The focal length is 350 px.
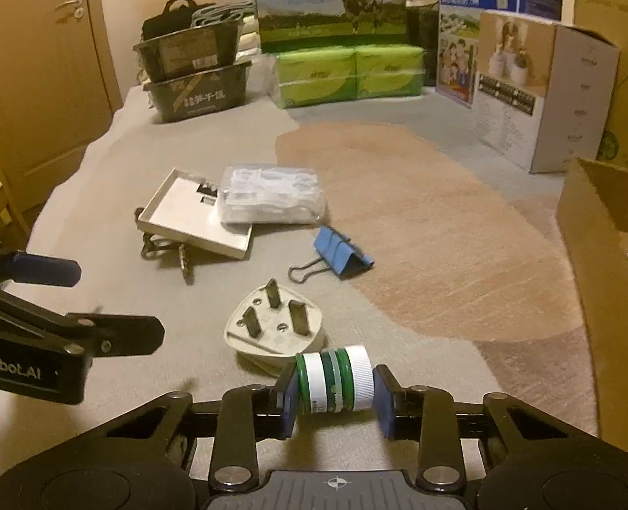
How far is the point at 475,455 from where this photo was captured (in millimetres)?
125

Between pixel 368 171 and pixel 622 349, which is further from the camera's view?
pixel 368 171

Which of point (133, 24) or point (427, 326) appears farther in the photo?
point (133, 24)

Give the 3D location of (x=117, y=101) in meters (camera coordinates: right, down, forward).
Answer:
(-0.991, -0.793, 1.482)

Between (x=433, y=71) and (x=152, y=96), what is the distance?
543mm

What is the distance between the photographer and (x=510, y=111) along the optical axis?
1.148 ft

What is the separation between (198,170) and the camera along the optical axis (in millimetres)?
399

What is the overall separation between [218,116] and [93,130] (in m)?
1.40

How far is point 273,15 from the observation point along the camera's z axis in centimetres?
50.8

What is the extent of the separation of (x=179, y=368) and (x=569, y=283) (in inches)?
10.75

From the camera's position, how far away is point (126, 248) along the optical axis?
291 mm

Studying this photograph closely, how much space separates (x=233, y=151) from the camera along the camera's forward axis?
0.43 metres

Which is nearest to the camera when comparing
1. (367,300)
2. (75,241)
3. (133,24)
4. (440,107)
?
(367,300)

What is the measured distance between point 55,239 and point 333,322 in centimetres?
33.1

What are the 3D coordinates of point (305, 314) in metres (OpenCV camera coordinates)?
(-0.004, 0.030, 0.177)

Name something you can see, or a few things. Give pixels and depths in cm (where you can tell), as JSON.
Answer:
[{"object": "white plug", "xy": [274, 327], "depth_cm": 18.5}, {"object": "blue clip", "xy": [340, 256], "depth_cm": 23.5}, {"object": "clear bag", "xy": [271, 194]}, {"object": "cardboard box", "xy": [590, 254], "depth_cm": 19.0}, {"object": "jar", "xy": [335, 380], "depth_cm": 12.9}, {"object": "flat white box", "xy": [195, 220], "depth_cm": 27.0}]

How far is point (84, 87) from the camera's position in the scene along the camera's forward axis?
134.8 centimetres

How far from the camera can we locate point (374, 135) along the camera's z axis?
1.435ft
